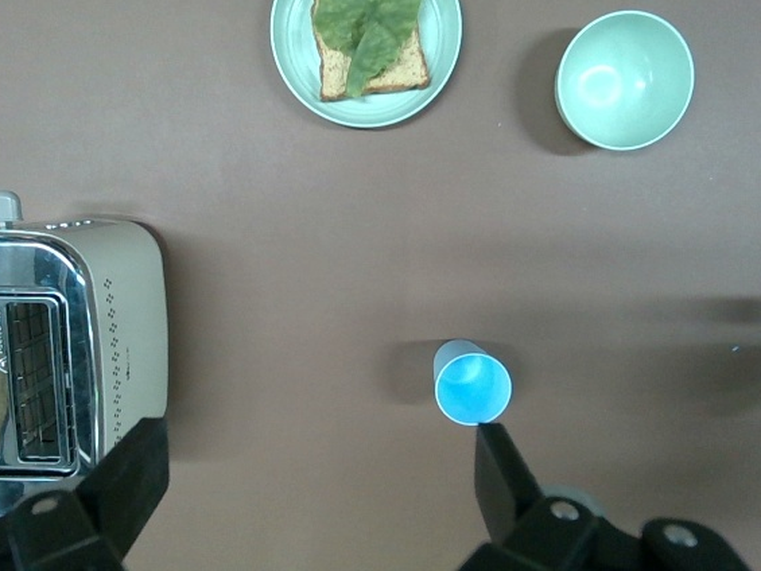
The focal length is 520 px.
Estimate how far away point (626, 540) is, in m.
0.104
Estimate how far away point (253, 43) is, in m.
0.564
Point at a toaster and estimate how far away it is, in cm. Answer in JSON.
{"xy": [69, 294], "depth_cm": 42.3}
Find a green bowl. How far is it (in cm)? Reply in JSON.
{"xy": [625, 76], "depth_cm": 55.2}
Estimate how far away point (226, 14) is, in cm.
56.0
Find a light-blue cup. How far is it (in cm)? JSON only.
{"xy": [473, 383], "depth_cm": 57.8}
